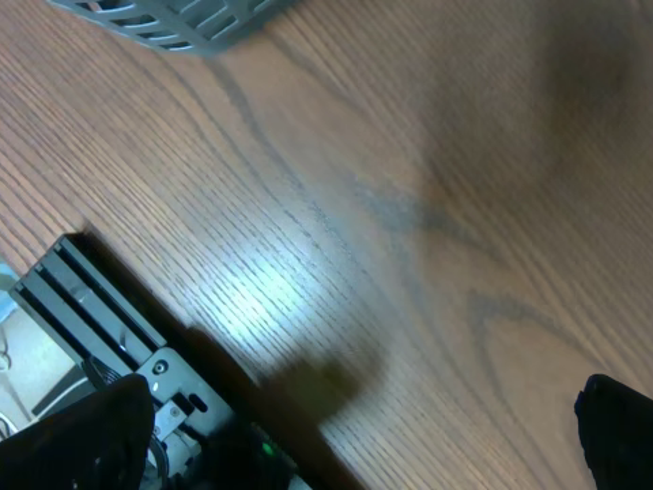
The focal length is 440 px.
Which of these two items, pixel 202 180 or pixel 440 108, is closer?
pixel 440 108

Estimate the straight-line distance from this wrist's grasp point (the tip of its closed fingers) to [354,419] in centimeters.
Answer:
25.1

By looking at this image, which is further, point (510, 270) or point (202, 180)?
point (202, 180)

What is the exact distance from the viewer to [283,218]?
32.3cm

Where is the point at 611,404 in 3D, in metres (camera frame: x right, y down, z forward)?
(0.054, 0.030, 0.079)

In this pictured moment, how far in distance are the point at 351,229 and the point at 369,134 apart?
68 millimetres

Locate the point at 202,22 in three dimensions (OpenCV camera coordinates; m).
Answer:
(-0.071, -0.127, 0.258)

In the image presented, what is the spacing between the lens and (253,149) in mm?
323

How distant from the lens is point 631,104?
286mm

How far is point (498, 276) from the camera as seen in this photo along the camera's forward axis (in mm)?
306

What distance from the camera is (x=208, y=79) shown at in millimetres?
324

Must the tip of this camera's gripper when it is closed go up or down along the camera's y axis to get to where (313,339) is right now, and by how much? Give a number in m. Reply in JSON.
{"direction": "down", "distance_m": 0.036}

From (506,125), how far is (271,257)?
0.19m

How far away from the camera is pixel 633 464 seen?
0.07 metres

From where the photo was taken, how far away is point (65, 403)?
35.4 centimetres

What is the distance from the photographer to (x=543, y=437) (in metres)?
0.31

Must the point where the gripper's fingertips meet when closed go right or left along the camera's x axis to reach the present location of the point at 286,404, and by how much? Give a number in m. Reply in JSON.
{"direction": "left", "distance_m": 0.036}

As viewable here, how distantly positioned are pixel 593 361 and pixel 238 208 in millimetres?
279

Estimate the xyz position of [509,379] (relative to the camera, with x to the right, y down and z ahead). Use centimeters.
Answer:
(13.3, 9.7, 30.9)

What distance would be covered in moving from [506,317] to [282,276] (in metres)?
0.17

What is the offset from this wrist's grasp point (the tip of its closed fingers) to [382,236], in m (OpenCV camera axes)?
(0.034, -0.040, 0.220)

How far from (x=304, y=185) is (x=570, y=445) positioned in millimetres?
271

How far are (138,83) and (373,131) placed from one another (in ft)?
0.57

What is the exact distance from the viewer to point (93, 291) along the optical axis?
0.33m

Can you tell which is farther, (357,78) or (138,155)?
(138,155)
